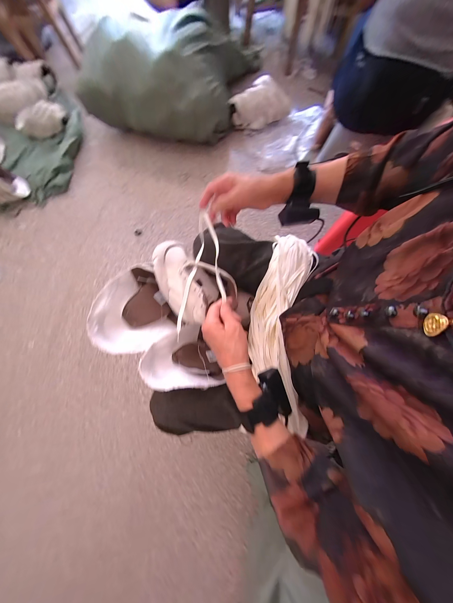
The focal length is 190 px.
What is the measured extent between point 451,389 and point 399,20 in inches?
40.09

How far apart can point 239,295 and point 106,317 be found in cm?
30.7

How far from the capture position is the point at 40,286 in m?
0.932

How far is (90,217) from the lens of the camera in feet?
3.394

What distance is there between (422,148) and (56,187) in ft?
4.822

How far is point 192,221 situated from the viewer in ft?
3.220

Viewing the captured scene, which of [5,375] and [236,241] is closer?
[236,241]

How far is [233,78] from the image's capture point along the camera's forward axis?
113.9cm

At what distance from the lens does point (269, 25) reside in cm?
129.3

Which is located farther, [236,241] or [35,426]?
[35,426]

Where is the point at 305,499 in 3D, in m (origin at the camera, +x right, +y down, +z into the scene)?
(0.083, 0.209, 0.203)

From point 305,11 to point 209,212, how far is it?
157.3 centimetres

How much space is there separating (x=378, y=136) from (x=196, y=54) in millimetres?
889

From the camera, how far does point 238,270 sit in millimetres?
440

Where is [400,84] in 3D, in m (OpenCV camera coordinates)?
(0.668, -0.834, 0.741)

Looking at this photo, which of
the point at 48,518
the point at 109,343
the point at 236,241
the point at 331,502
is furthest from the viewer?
the point at 48,518

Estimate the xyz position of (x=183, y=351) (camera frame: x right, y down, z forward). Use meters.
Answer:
(-0.089, 0.104, 0.402)

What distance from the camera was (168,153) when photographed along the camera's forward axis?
41.70 inches

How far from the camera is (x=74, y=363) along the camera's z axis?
83.3 centimetres

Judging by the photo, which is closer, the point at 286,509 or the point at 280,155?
the point at 286,509

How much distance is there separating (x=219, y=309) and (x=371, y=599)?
314mm

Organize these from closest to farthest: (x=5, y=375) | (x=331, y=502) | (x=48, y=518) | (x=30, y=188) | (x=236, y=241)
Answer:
(x=331, y=502), (x=236, y=241), (x=48, y=518), (x=5, y=375), (x=30, y=188)

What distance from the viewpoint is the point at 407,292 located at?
189 mm
